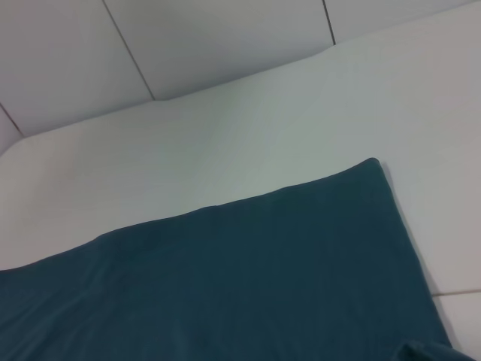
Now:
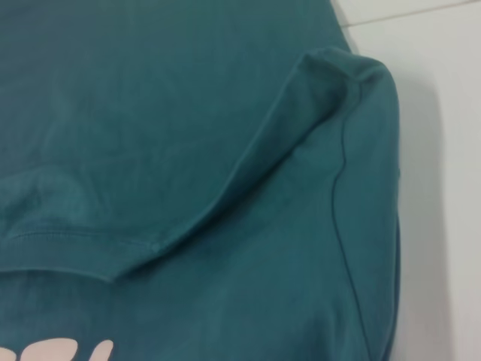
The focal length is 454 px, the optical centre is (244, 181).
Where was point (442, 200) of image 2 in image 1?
out of view
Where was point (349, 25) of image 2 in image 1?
[439, 294]
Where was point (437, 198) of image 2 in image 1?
out of view
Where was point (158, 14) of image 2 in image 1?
[265, 262]
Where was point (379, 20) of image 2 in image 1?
[467, 291]
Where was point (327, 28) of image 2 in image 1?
[419, 294]
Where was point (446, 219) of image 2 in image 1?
out of view
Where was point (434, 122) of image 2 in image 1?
out of view
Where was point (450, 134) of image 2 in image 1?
out of view
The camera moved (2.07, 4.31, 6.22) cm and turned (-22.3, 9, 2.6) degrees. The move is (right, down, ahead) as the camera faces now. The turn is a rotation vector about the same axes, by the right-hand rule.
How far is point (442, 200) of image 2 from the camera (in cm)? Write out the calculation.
In image 1: out of view, so can't triangulate
Depth: about 23.4 cm
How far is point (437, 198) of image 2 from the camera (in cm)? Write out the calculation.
In image 1: out of view, so can't triangulate
Depth: about 23.5 cm
